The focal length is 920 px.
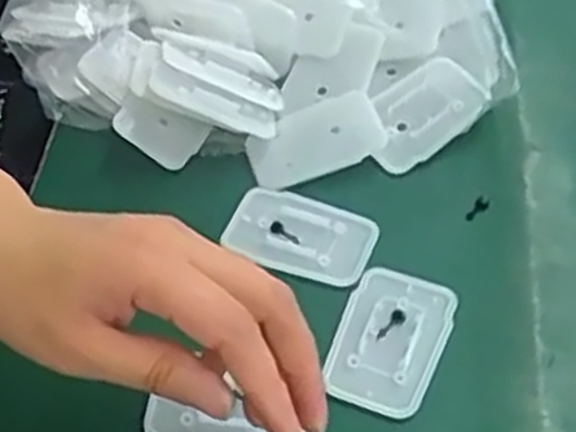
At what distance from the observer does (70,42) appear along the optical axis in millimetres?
488

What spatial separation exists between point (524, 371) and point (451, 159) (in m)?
0.122

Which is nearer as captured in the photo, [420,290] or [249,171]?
[420,290]

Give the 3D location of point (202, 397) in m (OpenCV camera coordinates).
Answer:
(-0.029, 0.062, 0.313)

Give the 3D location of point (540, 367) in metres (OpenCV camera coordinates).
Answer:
(0.106, 0.064, 0.399)

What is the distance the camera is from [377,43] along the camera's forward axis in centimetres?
50.3

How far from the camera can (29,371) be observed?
378 mm

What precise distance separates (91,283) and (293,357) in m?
0.076

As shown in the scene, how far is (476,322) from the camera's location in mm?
416

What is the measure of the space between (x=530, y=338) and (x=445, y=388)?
0.147 feet

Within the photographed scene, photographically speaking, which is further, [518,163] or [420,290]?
[518,163]

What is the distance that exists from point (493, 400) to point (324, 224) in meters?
0.114

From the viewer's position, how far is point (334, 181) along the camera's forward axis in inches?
18.27

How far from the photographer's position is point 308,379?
328 millimetres

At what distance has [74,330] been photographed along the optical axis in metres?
0.299

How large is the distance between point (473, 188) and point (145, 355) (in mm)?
213

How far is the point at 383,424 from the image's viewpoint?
385 mm

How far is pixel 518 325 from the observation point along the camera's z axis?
0.413m

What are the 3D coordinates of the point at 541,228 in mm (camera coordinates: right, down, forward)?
(118, 6, 441)

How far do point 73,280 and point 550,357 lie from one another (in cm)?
21.2
